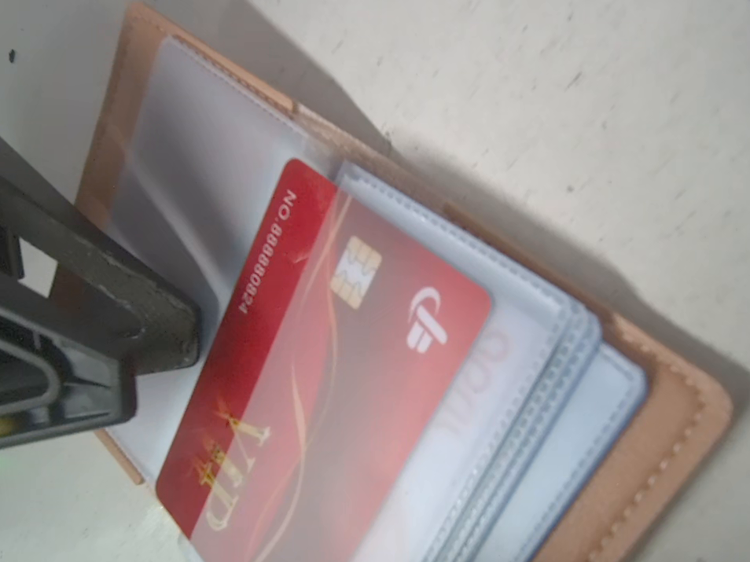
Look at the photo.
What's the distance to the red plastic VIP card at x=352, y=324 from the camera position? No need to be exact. Roughly 10 cm
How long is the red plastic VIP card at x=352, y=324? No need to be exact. Roughly 9 cm
